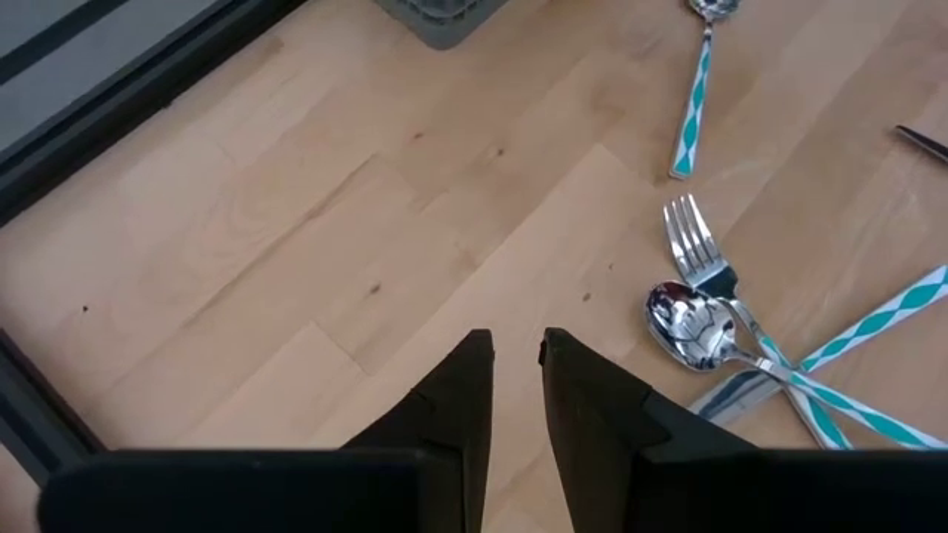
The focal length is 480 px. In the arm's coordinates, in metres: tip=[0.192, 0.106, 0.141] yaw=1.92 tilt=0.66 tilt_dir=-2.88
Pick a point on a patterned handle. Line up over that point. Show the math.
Patterned handle: at (877, 421)
Going straight down, the gripper lands at: (478, 395)
Gap right in the image ≈ 0.199 m
Gap up in the image ≈ -0.013 m
Image right, in the arm's axes = (cos(yaw), sin(yaw)) = (cos(1.92), sin(1.92)) = (-0.342, 0.940)
Image up, in the arm's axes = (-sin(yaw), cos(yaw)) = (-0.940, -0.342)
Move = gap right × image right + gap up × image up = 0.199 × (-0.342, 0.940) + (-0.013) × (-0.940, -0.342) = (-0.056, 0.192) m
New position = tip + move = (0.192, 0.106) + (-0.056, 0.192) = (0.136, 0.298) m
Distance to move = √((-0.056)² + 0.192²) = 0.200 m
Lined up before moving (within 0.02 m)? 0.200 ≥ 0.02, so no
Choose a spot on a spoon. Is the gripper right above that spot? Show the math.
Spoon: at (689, 319)
Going straight down, the gripper lands at: (478, 395)
Gap right in the image ≈ 0.108 m
Gap up in the image ≈ 0.038 m
Image right, in the arm's axes = (cos(yaw), sin(yaw)) = (cos(1.92), sin(1.92)) = (-0.342, 0.940)
Image up, in the arm's axes = (-sin(yaw), cos(yaw)) = (-0.940, -0.342)
Move = gap right × image right + gap up × image up = 0.108 × (-0.342, 0.940) + 0.038 × (-0.940, -0.342) = (-0.073, 0.089) m
New position = tip + move = (0.192, 0.106) + (-0.073, 0.089) = (0.119, 0.195) m
Distance to move = √((-0.073)² + 0.089²) = 0.115 m
Lined up (within 0.02 m)? 0.115 ≥ 0.02, so no
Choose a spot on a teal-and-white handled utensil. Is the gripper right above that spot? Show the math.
Teal-and-white handled utensil: at (748, 387)
Going straight down, the gripper lands at: (478, 395)
Gap right in the image ≈ 0.145 m
Gap up in the image ≈ 0.005 m
Image right, in the arm's axes = (cos(yaw), sin(yaw)) = (cos(1.92), sin(1.92)) = (-0.342, 0.940)
Image up, in the arm's axes = (-sin(yaw), cos(yaw)) = (-0.940, -0.342)
Move = gap right × image right + gap up × image up = 0.145 × (-0.342, 0.940) + 0.005 × (-0.940, -0.342) = (-0.054, 0.135) m
New position = tip + move = (0.192, 0.106) + (-0.054, 0.135) = (0.138, 0.241) m
Distance to move = √((-0.054)² + 0.135²) = 0.145 m
Lined up (within 0.02 m)? 0.145 ≥ 0.02, so no
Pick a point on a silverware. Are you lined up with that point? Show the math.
Silverware: at (916, 139)
Going straight down, the gripper lands at: (478, 395)
Gap right in the image ≈ 0.285 m
Gap up in the image ≈ 0.163 m
Image right, in the arm's axes = (cos(yaw), sin(yaw)) = (cos(1.92), sin(1.92)) = (-0.342, 0.940)
Image up, in the arm's axes = (-sin(yaw), cos(yaw)) = (-0.940, -0.342)
Move = gap right × image right + gap up × image up = 0.285 × (-0.342, 0.940) + 0.163 × (-0.940, -0.342) = (-0.251, 0.212) m
New position = tip + move = (0.192, 0.106) + (-0.251, 0.212) = (-0.059, 0.318) m
Distance to move = √((-0.251)² + 0.212²) = 0.329 m
Lined up (within 0.02 m)? 0.329 ≥ 0.02, so no
